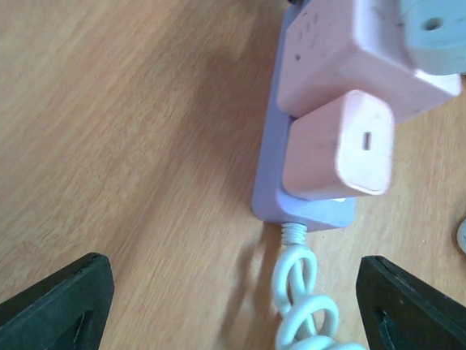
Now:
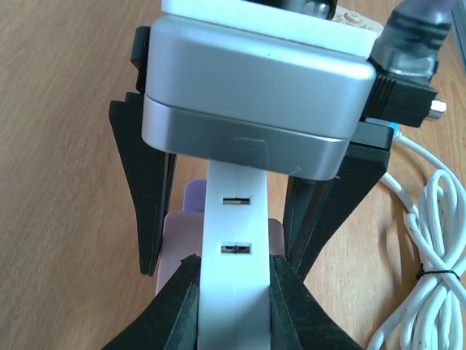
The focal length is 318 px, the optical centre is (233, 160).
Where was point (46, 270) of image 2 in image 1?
[206, 59]
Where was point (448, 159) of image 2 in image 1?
out of view
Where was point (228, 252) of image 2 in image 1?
moved
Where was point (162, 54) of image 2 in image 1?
moved
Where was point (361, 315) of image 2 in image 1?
[457, 201]
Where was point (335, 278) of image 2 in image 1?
[443, 164]
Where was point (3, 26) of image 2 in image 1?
out of view
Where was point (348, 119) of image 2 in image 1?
moved
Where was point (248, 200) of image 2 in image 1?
moved
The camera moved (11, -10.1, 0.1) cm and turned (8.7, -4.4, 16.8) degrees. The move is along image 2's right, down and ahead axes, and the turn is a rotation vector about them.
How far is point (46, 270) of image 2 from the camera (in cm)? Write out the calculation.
Same point in image 1: (206, 59)
Lens distortion: small
With the camera's turn undone = (206, 59) rotated by (-8.7, 4.4, -16.8) degrees = (211, 118)
Shift in x = 211 - 46 = 165 px
Pixels from centre = 211 - 233 = -22 px
Depth = (focal length · move right - pixels from centre · move ahead) / shift = (318 · 11 - (-22) · 0.1) / 165 = (3498 - (-2.2)) / 165 = 3500.2 / 165 = 21.2 cm
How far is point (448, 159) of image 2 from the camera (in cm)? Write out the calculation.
Same point in image 1: out of view, so can't triangulate
Depth ≈ 31.8 cm
